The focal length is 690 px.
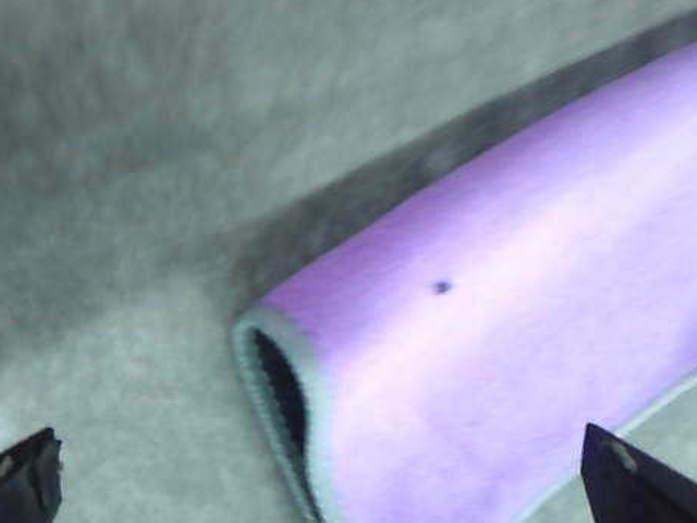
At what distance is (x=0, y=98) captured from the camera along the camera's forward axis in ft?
0.419

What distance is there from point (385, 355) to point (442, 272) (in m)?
0.024

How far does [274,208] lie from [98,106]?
4.6 cm

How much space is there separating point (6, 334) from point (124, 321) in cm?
2.4

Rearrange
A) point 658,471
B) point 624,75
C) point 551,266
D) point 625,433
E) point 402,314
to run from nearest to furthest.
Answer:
point 658,471, point 402,314, point 551,266, point 624,75, point 625,433

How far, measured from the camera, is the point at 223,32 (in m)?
0.149

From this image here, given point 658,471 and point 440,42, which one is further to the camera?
point 440,42

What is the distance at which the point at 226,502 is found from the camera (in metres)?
0.175

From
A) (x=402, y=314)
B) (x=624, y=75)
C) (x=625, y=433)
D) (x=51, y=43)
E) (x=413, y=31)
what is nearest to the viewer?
(x=51, y=43)

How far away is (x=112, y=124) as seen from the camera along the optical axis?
0.140 meters

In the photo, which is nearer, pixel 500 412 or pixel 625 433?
pixel 500 412

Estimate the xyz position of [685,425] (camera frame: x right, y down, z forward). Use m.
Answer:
(0.144, 0.070, 0.303)

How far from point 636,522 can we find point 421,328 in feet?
0.232

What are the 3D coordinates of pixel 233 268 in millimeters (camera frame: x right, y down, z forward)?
(-27, 2, 162)

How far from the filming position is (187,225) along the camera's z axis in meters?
0.154

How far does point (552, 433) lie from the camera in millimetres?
228

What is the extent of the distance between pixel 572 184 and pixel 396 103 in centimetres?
5.2

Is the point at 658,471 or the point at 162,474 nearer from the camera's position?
the point at 658,471

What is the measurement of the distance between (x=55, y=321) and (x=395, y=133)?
95 mm

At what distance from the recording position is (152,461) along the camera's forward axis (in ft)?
0.527

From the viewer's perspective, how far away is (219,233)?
0.158 meters

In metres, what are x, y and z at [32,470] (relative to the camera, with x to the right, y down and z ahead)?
(-0.048, 0.032, 0.103)

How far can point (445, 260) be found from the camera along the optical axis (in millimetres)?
162
